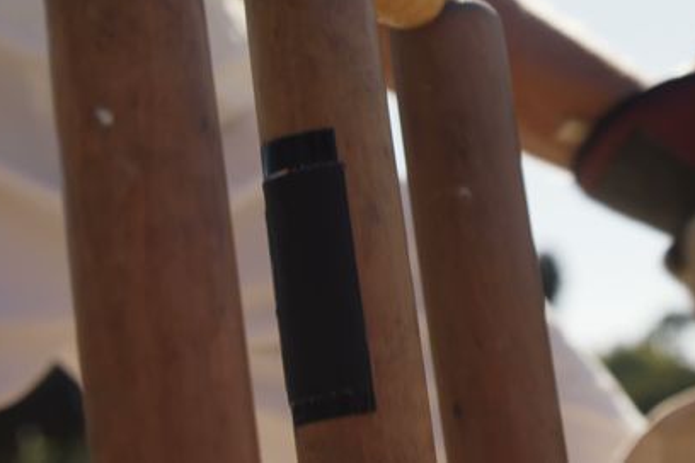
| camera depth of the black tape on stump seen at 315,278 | 79.4 cm |
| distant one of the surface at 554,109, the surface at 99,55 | The surface at 554,109 |
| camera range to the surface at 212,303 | 73.0 cm |
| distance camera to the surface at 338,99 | 82.0 cm |
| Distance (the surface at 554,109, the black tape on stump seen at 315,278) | 22.9 cm |
